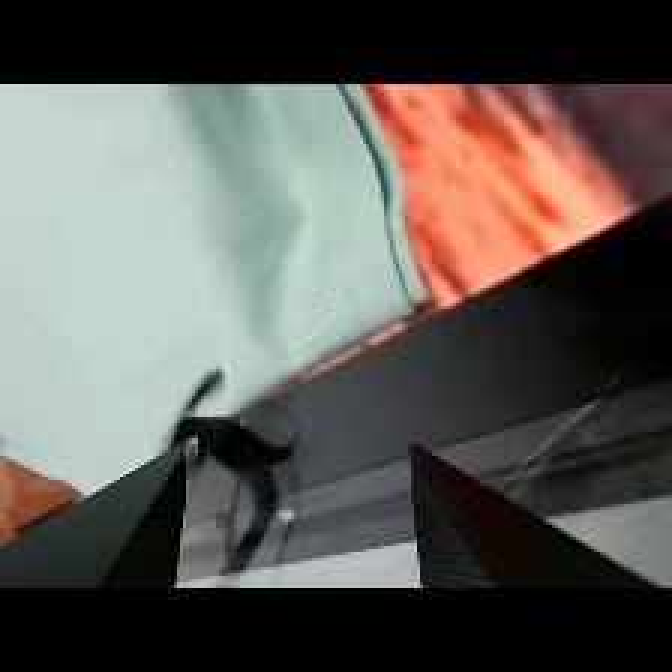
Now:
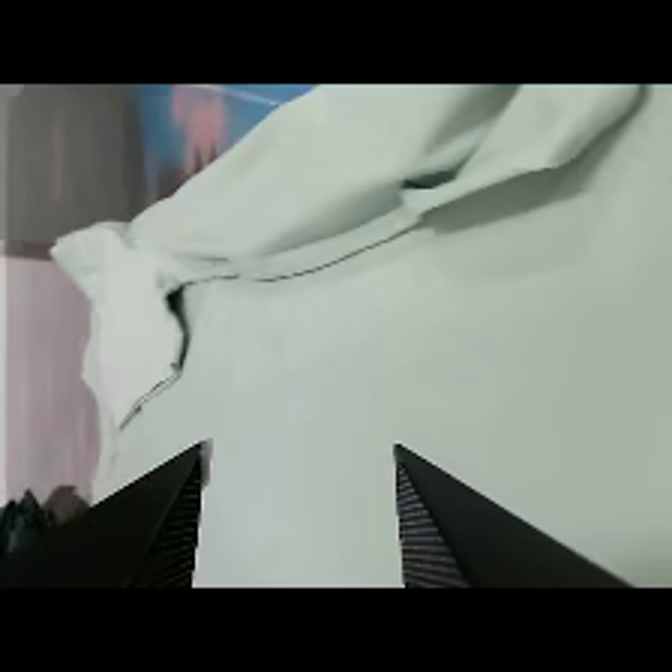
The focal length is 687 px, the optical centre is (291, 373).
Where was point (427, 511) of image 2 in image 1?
on the gripper
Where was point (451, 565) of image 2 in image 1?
on the gripper
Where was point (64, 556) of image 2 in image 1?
on the gripper
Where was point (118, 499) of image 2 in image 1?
on the gripper
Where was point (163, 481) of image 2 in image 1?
on the gripper
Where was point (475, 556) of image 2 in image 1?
on the gripper
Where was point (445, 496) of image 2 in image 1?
on the gripper
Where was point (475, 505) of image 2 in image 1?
on the gripper
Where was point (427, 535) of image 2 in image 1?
on the gripper
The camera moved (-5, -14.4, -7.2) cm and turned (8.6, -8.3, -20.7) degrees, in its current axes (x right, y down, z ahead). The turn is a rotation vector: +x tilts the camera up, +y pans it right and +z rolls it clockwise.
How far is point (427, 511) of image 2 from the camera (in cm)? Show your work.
Match in image 1: it moves with the camera, so can't triangulate
Estimated depth ~ 13.6 cm
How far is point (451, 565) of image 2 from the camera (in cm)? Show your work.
Match in image 1: it moves with the camera, so can't triangulate
Estimated depth ~ 12.4 cm
